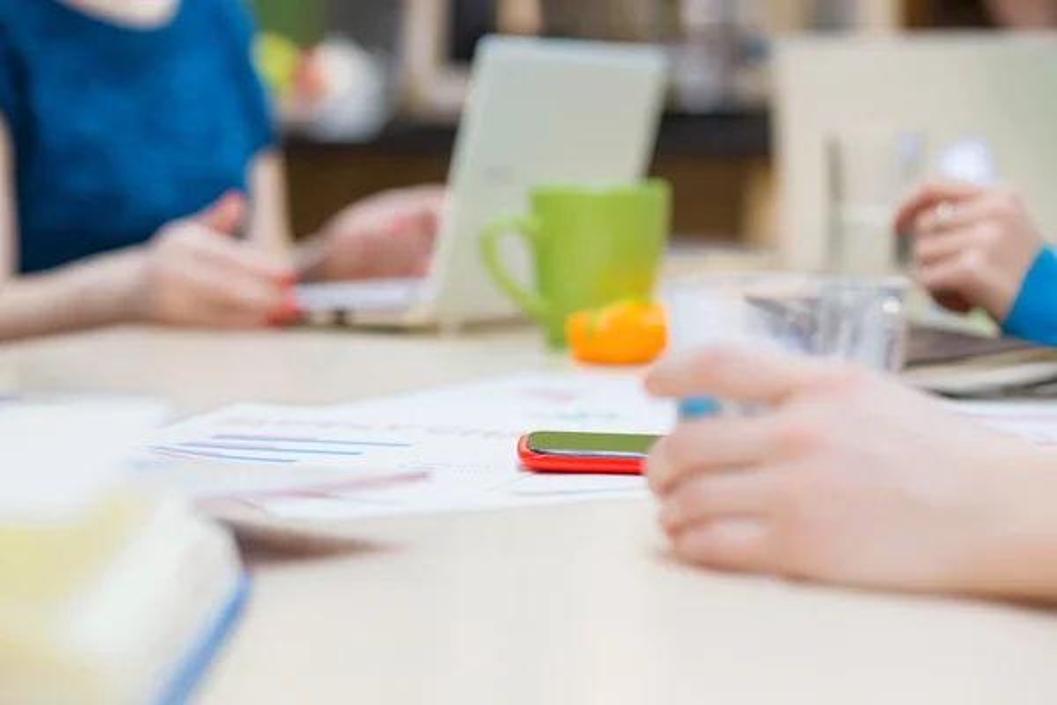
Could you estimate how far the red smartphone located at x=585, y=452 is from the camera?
99.3cm, roughly.
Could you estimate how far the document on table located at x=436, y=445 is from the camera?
103.0cm, roughly.
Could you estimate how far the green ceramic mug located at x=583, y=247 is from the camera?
143.0cm, roughly.
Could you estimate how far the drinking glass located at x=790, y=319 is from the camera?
108.6cm, roughly.
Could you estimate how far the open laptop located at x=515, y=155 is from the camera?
151.0cm, roughly.
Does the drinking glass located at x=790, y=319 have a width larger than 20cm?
Nope
